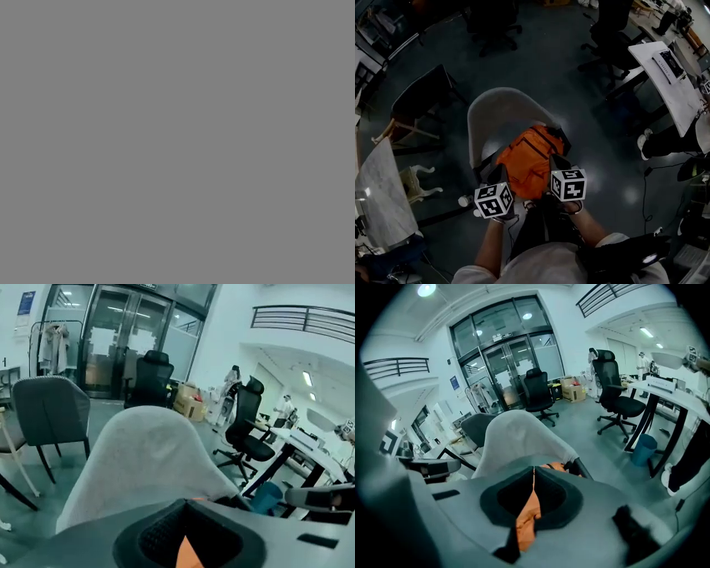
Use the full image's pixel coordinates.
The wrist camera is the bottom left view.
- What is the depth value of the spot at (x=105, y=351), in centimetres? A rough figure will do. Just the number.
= 228
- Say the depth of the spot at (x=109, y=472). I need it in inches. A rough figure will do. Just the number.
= 12
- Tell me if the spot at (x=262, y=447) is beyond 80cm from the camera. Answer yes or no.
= Yes
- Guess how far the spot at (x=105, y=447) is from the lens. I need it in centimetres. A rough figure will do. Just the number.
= 28
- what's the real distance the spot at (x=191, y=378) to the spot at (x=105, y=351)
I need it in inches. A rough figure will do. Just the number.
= 83
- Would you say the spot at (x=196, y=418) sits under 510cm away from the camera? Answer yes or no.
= Yes
